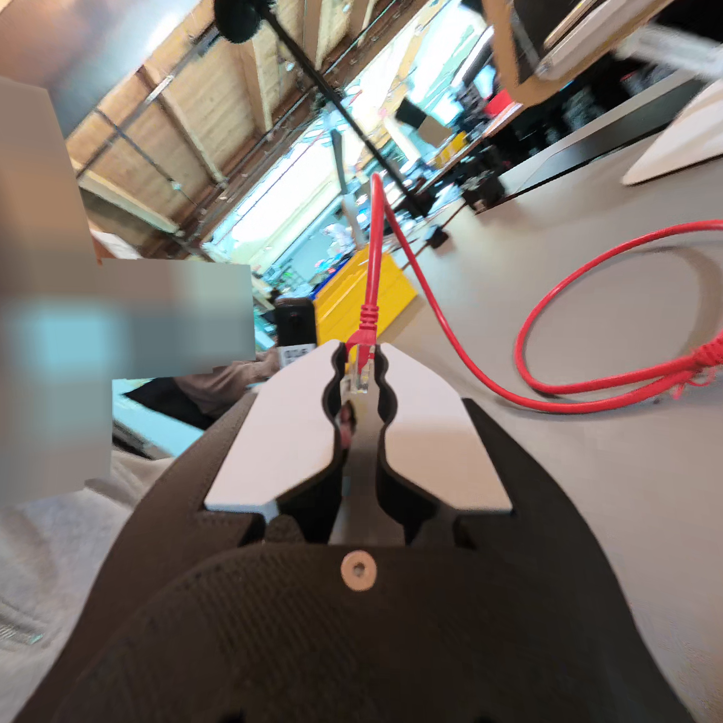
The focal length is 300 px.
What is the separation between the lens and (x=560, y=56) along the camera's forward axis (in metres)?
0.25

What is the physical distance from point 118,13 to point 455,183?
8.822ft

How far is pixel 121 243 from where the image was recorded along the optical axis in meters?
1.85

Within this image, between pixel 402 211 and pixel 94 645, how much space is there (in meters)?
4.33

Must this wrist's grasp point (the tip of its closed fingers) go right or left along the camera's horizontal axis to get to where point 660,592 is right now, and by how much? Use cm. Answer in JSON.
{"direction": "right", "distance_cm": 10.8}

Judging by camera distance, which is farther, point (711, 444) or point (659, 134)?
point (659, 134)

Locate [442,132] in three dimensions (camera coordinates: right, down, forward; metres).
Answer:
(0.638, -1.807, 2.395)

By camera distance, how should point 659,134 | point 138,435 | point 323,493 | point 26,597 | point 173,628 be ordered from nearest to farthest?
point 173,628
point 323,493
point 26,597
point 659,134
point 138,435

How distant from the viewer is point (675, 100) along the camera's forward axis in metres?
0.36

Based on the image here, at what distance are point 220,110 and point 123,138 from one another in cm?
156.4

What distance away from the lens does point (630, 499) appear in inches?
5.26

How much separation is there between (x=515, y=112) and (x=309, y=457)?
2.33 m

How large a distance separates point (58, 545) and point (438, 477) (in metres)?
0.34

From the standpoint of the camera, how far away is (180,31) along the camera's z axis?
286.4 cm

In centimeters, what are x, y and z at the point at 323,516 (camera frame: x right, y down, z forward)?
(-3.7, 14.9, 29.2)

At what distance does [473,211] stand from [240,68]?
17.121 ft

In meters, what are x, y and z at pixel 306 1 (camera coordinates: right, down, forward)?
(-0.739, -4.855, 4.089)

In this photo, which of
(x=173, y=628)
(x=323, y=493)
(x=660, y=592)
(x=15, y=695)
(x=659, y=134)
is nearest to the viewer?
(x=173, y=628)

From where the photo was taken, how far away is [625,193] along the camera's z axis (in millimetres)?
303

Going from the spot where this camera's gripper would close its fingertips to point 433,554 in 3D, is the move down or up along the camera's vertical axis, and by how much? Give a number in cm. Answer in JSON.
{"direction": "down", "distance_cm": 4.1}

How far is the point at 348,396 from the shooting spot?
1.568 feet

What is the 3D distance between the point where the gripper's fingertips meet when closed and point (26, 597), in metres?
0.30

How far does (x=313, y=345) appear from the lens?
337 mm

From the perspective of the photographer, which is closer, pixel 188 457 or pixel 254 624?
pixel 254 624

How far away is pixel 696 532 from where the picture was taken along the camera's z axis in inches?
4.43

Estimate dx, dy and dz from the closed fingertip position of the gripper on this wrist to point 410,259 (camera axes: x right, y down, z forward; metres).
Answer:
(0.040, -0.076, 0.100)

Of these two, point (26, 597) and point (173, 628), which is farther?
point (26, 597)
